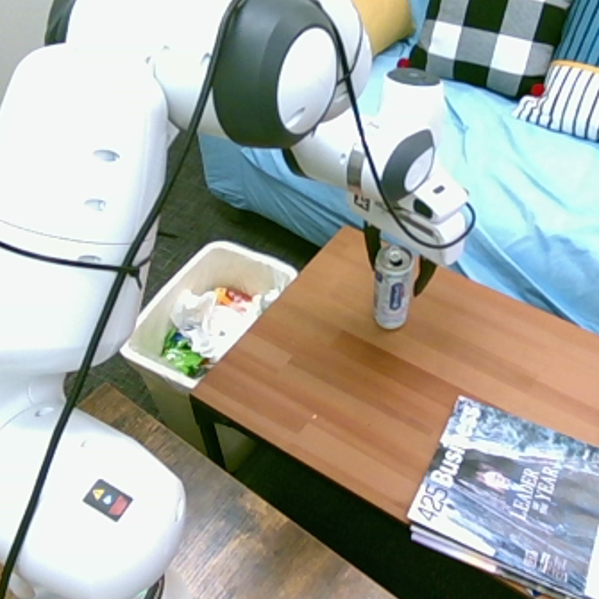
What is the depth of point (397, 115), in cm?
83.6
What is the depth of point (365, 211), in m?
1.054
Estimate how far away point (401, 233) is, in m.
1.013
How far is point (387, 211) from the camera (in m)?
1.015
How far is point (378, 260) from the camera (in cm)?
111.1
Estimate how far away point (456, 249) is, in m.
0.967
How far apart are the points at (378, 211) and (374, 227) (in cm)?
4.3
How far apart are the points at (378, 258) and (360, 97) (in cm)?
48.4
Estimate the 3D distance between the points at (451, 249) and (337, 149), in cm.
22.8
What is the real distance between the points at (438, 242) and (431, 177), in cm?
8.8
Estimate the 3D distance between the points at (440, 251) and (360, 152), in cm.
21.3
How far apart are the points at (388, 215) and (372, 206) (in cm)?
3.2
